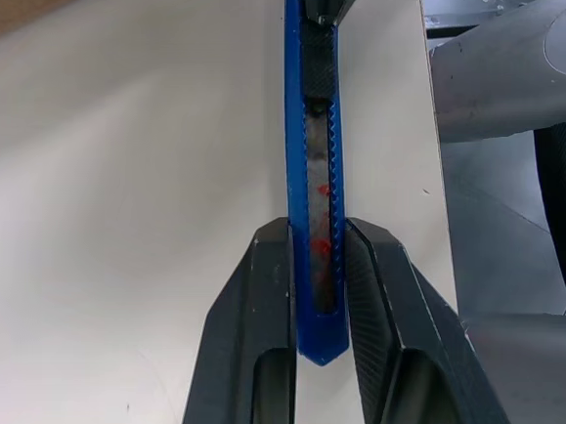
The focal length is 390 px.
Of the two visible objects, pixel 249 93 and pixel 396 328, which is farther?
pixel 249 93

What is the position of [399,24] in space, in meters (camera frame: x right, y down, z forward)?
(0.039, -0.064, 0.128)

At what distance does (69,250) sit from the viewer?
12.3 cm

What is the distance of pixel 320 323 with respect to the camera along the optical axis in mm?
92

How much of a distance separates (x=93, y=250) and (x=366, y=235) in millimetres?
87

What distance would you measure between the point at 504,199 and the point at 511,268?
0.490 feet

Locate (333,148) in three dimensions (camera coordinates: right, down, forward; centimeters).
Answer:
(1.3, -1.7, 9.9)

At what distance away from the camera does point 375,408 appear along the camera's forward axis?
0.07m

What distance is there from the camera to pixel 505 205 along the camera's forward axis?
2.724ft

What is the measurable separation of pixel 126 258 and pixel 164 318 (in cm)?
2.2

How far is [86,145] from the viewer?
127 millimetres

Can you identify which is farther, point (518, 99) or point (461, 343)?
point (518, 99)

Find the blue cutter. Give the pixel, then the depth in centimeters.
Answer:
[313, 164], 9.8 centimeters

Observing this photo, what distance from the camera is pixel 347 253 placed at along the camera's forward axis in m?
0.09

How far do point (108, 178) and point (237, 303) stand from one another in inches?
3.13

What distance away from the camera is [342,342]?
9.2 centimetres

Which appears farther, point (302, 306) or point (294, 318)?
point (302, 306)

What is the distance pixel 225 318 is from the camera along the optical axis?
6.6cm
